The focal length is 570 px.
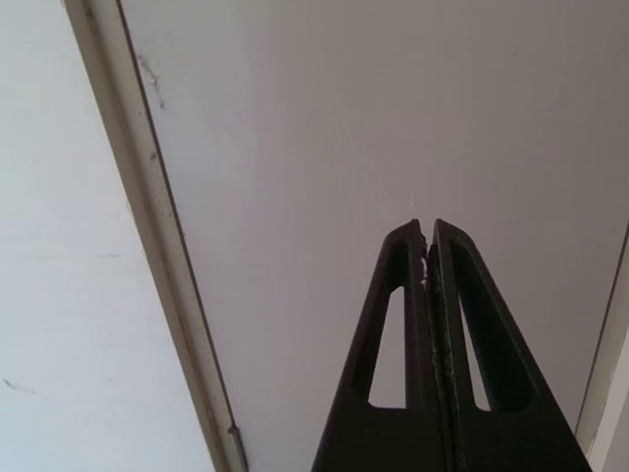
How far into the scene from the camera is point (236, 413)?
2.726ft

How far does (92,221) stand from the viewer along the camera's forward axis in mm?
637

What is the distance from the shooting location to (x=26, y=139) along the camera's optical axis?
1.938 ft

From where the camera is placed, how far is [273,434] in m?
0.850

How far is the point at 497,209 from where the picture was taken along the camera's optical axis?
0.612 meters

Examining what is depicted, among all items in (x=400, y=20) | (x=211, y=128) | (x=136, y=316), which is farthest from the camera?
(x=136, y=316)

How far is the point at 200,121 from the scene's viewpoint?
0.592 metres

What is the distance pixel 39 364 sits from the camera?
770mm

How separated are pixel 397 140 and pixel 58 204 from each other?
0.363 meters

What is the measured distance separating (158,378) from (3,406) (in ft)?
0.780

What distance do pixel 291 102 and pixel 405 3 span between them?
142mm

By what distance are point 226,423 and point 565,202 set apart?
566 millimetres

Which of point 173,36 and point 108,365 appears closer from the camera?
point 173,36

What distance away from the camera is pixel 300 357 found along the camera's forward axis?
29.88 inches

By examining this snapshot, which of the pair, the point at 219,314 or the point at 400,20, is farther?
the point at 219,314

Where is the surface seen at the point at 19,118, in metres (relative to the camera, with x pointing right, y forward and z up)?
(-0.279, 0.580, 0.112)

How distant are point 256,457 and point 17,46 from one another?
0.642 meters

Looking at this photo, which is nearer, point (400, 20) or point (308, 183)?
point (400, 20)

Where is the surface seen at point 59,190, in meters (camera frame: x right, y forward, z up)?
(-0.261, 0.620, 0.047)

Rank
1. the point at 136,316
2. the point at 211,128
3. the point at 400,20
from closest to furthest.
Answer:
the point at 400,20, the point at 211,128, the point at 136,316

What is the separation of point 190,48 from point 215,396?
0.478 m

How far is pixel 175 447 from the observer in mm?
845

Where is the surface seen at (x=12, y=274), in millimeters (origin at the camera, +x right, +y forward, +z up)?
(-344, 688, -46)
